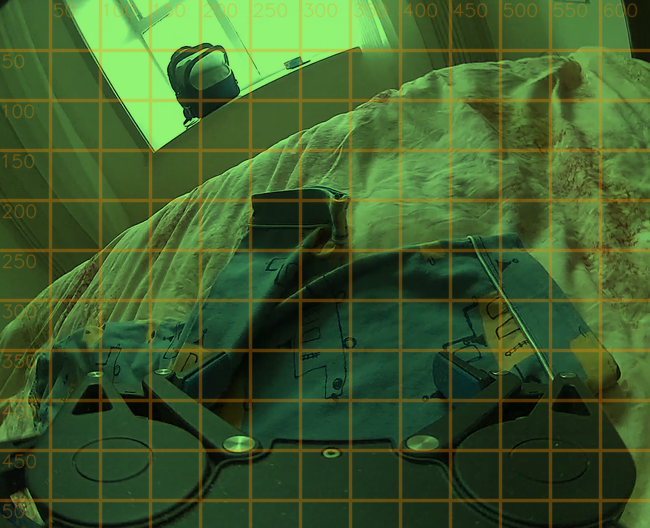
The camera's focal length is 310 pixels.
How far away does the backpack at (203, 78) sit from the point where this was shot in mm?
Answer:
Approximately 1340mm.
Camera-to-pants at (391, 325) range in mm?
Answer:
Approximately 185mm.
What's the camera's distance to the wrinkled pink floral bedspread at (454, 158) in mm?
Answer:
Approximately 264mm.
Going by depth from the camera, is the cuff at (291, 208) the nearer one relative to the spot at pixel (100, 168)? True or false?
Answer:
True.
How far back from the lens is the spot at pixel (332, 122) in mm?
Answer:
Approximately 410mm.
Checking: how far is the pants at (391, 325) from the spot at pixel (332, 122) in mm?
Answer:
Approximately 328mm.
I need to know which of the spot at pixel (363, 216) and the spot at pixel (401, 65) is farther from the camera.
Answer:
The spot at pixel (401, 65).
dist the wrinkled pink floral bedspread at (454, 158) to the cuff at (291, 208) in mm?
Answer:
Approximately 158mm.
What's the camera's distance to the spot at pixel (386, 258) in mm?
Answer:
Approximately 214mm.
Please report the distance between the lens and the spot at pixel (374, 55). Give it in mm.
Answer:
Approximately 1219mm.
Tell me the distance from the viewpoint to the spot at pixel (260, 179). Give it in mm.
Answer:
Approximately 402mm.
